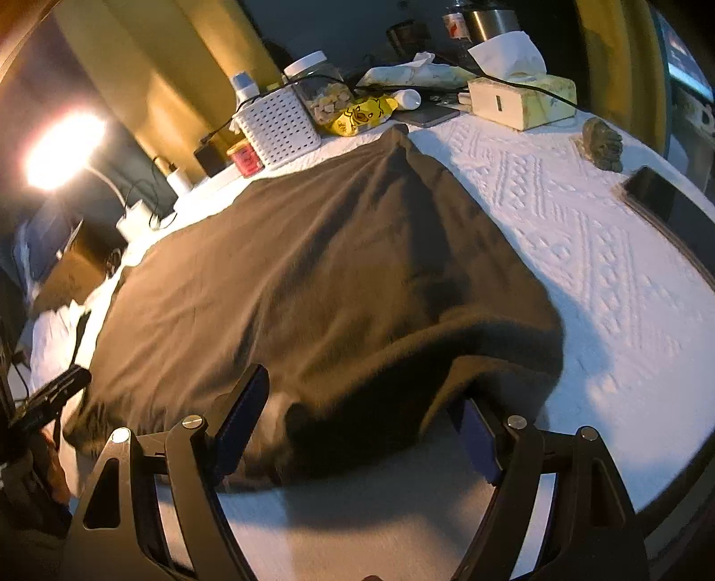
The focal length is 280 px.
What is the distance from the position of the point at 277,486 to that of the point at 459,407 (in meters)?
0.098

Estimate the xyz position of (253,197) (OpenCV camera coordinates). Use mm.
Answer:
(-118, -110, 296)

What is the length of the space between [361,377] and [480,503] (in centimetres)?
7.6

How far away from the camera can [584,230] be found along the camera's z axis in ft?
0.418

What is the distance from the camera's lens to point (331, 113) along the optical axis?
1.107ft

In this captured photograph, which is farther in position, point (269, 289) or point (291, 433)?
point (269, 289)

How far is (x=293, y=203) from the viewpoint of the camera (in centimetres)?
25.1

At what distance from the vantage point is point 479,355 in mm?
104

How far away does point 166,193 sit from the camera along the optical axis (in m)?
0.474

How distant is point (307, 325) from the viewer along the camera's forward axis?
15.3 cm

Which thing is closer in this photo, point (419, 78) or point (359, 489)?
point (359, 489)

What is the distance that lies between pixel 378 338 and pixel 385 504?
0.253ft

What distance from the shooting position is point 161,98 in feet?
1.014

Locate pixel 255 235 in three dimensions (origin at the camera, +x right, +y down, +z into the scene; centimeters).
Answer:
(-9.1, -5.1, 24.0)

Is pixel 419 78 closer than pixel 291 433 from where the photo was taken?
No

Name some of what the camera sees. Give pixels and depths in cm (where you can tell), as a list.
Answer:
- dark phone (662,197)
- tissue box (527,101): 18.5 cm

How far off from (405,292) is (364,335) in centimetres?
2.9

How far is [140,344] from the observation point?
219 millimetres
